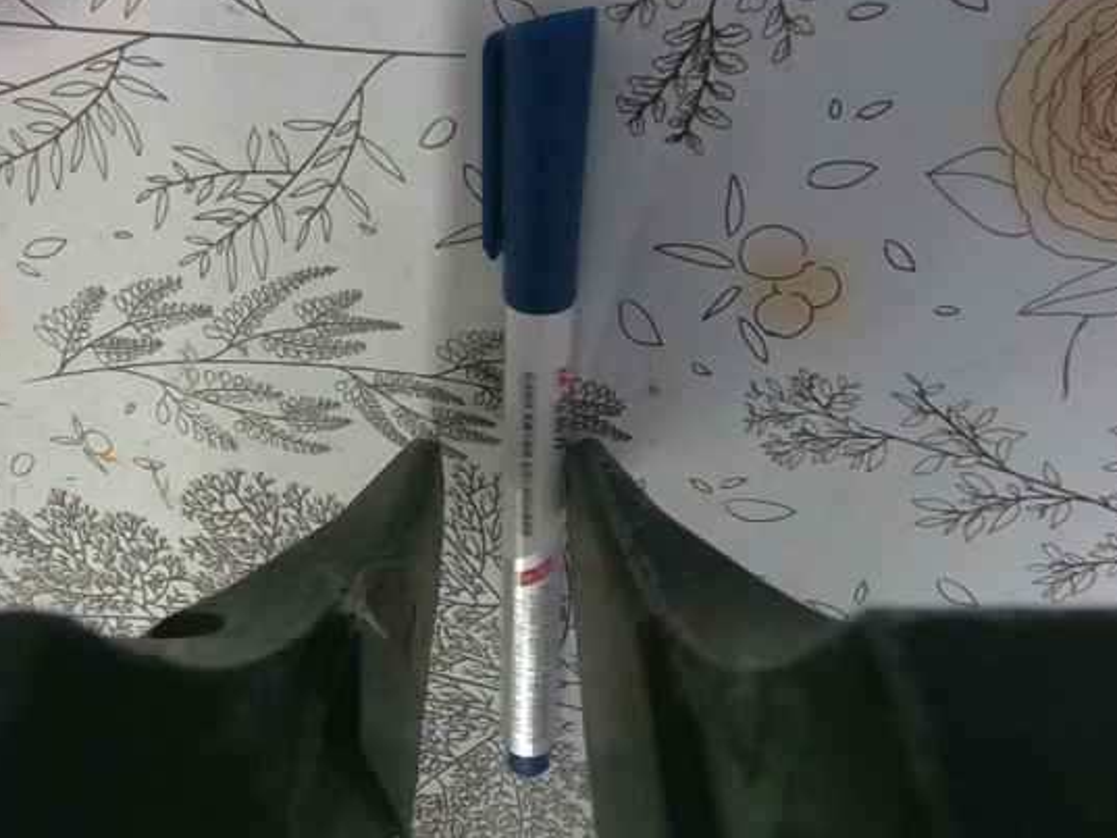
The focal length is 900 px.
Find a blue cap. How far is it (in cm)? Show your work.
Pixel: (539, 53)
Endpoints: (538, 19), (538, 312)
Apparent span = 312 - 19 = 293 px
Actual span ≈ 4.1 cm
Depth = focal length × actual span / apparent span = 900 × 4.1 / 293 = 12.6 cm
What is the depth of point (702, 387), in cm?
14.2
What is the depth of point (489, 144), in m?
0.130
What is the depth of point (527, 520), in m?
0.154
